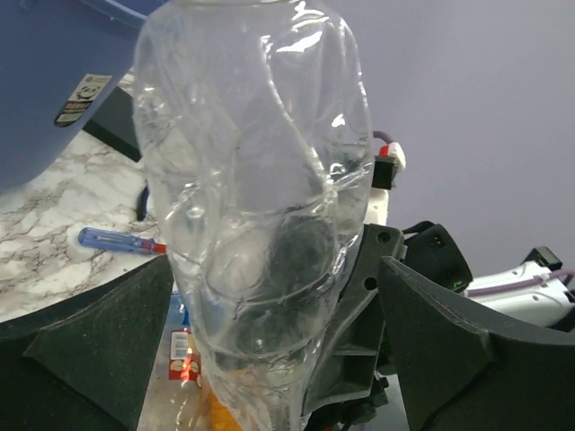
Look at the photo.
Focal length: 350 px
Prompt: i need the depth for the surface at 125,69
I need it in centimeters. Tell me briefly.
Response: The depth of the surface at 125,69 is 32.4 centimeters.

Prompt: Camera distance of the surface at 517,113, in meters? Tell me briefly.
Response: The estimated depth of the surface at 517,113 from the camera is 0.615 meters.

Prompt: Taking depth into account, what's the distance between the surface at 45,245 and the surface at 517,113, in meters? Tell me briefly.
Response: Measured in 3D, the distance from the surface at 45,245 to the surface at 517,113 is 0.746 meters.

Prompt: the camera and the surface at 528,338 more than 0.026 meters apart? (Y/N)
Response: Y

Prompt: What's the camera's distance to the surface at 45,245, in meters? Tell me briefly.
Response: From the viewpoint of this photo, the surface at 45,245 is 0.396 meters away.

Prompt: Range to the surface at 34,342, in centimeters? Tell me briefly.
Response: Seen from the camera, the surface at 34,342 lies at a depth of 6.8 centimeters.

